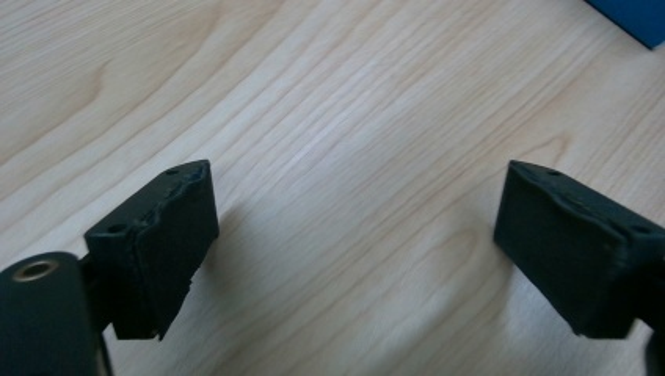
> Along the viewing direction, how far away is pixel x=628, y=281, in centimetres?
around 6.2 centimetres
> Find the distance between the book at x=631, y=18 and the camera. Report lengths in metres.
around 0.131 metres
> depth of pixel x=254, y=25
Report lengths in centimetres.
around 13.5 centimetres
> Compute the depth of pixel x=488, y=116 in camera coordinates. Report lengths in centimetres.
around 11.8 centimetres
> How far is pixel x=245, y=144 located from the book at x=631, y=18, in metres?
around 0.155 metres
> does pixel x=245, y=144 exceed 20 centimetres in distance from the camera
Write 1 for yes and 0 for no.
0
